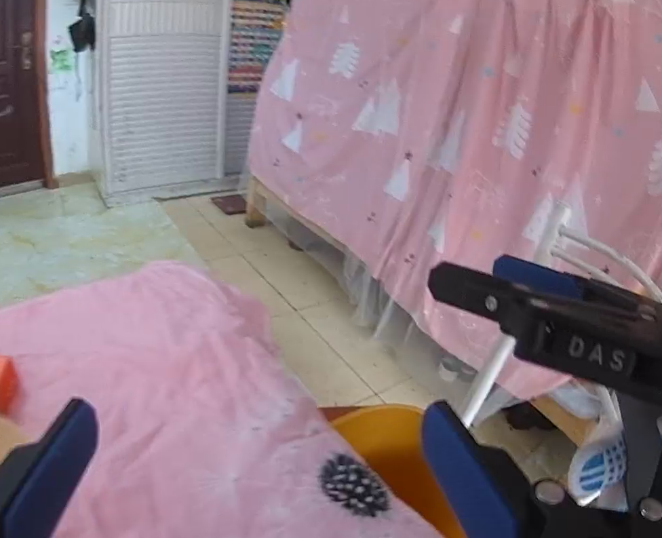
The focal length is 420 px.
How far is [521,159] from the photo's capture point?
113.0 cm

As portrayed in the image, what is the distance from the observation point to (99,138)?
205.3cm

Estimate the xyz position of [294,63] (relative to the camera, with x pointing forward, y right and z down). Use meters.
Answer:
(1.762, -0.134, -0.950)

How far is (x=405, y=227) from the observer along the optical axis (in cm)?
139.8

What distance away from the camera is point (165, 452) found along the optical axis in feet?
0.703

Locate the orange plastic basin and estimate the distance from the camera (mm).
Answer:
[388, 458], 467 mm

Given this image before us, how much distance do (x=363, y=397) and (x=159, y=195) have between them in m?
1.822

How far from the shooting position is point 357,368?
1.431 meters

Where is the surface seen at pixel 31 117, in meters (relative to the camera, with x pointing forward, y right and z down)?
(2.126, -1.932, -1.069)

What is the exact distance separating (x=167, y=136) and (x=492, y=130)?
6.087 feet

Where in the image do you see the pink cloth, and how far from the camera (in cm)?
(184,411), 24.6 cm

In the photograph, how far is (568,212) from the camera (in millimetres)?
547

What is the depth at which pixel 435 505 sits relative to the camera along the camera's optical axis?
447 mm

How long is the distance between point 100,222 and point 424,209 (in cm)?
171.7

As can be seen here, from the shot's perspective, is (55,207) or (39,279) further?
(55,207)

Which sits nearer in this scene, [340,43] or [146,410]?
[146,410]

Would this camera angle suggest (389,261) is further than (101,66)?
No

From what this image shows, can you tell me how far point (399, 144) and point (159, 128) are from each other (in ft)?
4.984

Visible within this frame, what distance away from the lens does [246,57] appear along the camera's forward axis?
2347 mm
